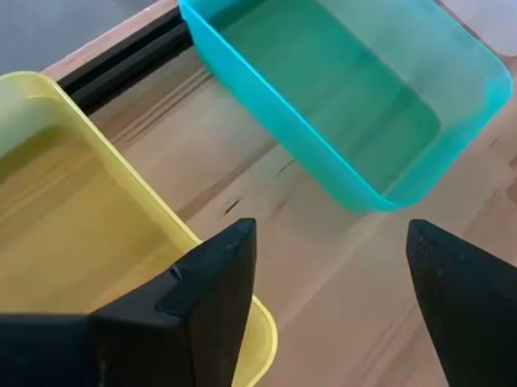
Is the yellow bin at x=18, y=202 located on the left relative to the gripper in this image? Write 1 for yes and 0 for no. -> 1
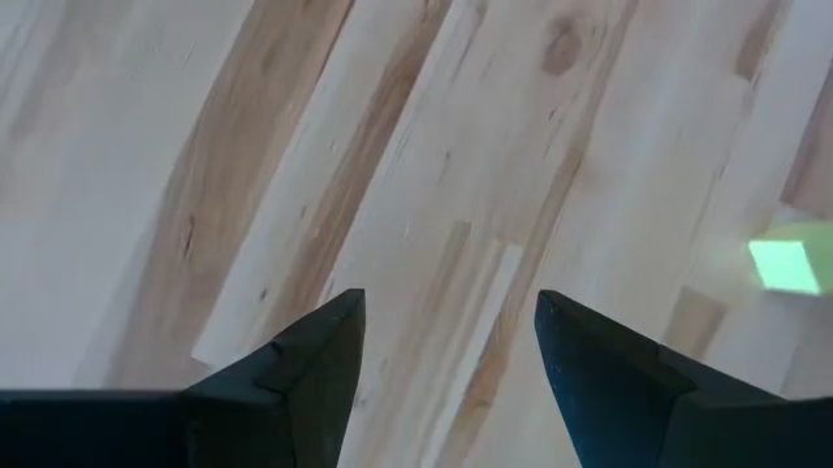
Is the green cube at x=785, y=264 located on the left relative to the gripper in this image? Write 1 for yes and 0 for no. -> 0
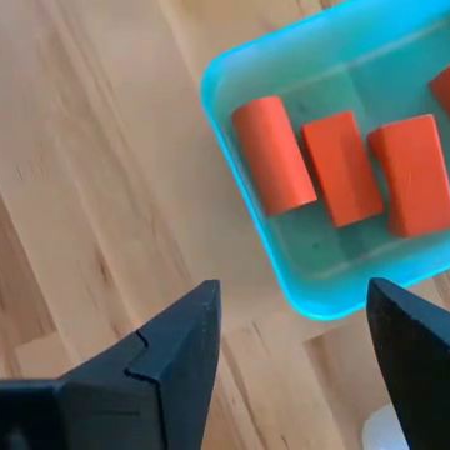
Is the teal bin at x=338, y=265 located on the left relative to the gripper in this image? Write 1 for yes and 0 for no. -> 0
